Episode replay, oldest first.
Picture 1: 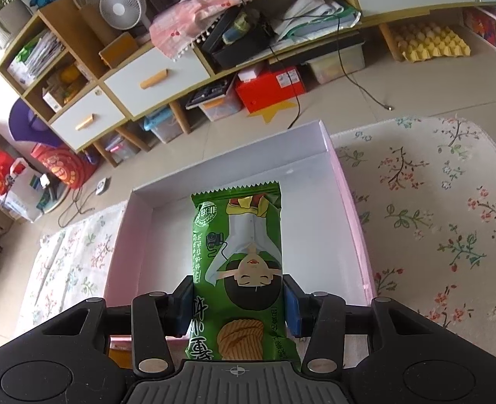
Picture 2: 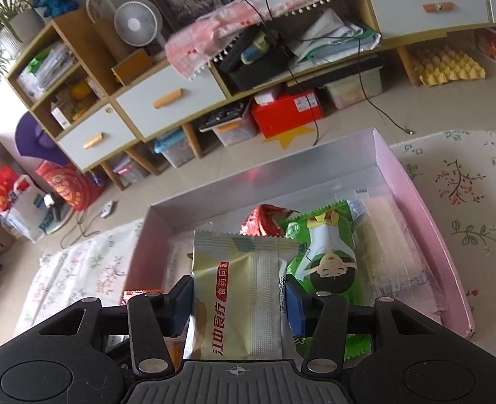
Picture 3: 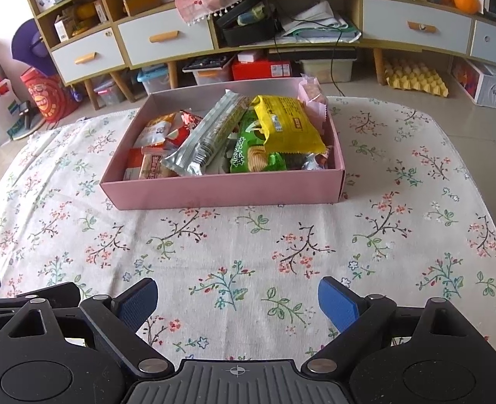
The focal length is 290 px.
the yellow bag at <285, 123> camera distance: 28 cm
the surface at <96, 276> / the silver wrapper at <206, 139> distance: 18 cm
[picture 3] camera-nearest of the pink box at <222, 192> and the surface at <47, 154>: the pink box at <222, 192>
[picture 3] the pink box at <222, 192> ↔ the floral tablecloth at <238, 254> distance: 6 cm
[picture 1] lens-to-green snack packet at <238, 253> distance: 13 cm
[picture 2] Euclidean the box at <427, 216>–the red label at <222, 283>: 14 cm
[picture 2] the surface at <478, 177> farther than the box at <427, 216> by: 4 cm
